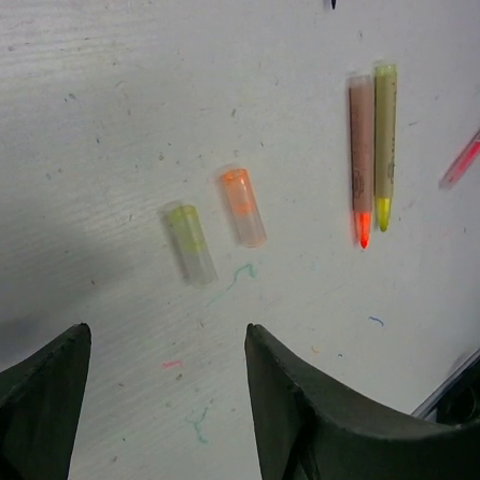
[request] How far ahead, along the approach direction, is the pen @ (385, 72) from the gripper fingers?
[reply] 6.6 in
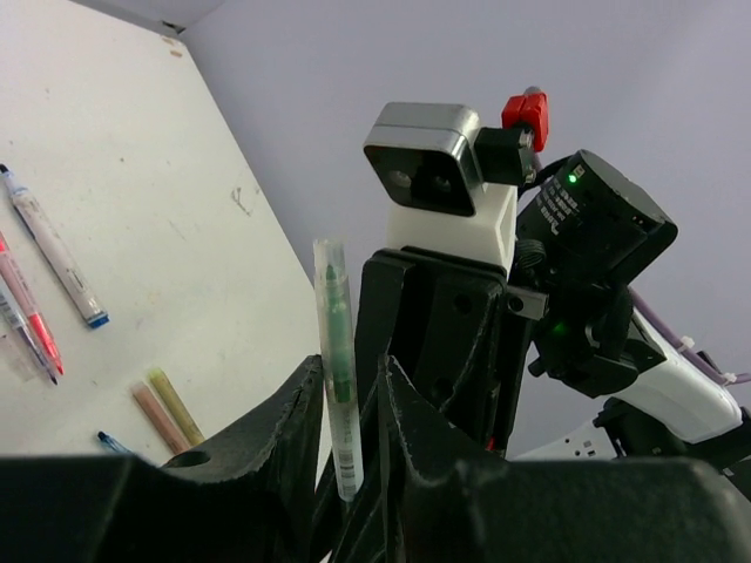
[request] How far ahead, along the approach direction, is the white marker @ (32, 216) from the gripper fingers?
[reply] 7.3 in
